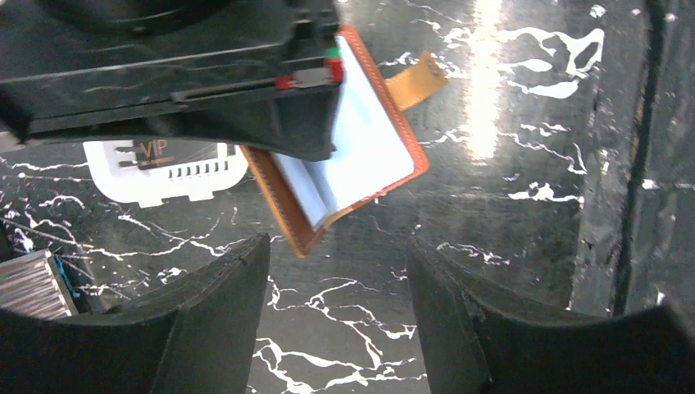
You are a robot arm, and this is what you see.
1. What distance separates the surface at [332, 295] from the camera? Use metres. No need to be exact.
Close to 0.26m.
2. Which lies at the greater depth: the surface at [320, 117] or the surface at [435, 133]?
the surface at [435, 133]
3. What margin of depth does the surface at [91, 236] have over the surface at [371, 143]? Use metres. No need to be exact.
The surface at [91, 236] is farther by 0.05m.
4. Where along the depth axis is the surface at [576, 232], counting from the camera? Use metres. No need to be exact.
The surface at [576, 232] sits about 0.23m away.
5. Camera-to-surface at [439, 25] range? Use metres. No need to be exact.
0.22m, roughly.
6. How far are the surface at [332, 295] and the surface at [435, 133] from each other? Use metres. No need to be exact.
Around 0.13m, point to point.
